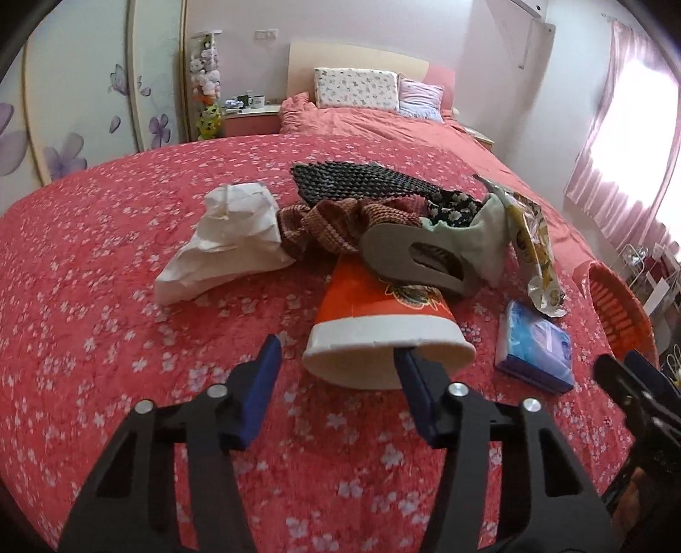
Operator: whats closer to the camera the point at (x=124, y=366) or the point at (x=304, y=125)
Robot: The point at (x=124, y=366).
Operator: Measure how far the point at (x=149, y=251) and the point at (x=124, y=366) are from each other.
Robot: Around 102 millimeters.
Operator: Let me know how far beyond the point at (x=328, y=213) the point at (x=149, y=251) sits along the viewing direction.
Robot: Around 26 millimeters.
